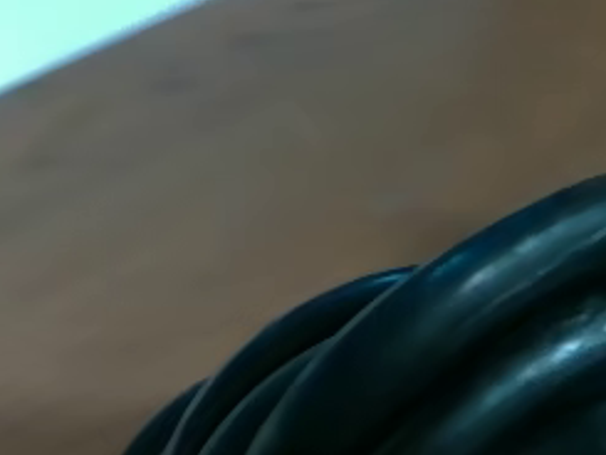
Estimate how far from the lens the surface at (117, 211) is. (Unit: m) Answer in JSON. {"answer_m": 0.578}
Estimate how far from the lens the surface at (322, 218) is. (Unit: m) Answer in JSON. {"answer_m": 0.577}
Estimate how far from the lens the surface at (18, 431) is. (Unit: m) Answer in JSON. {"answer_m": 0.444}
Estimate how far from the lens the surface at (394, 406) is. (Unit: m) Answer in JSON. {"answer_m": 0.071}
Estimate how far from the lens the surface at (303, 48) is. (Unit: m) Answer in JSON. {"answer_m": 0.734}
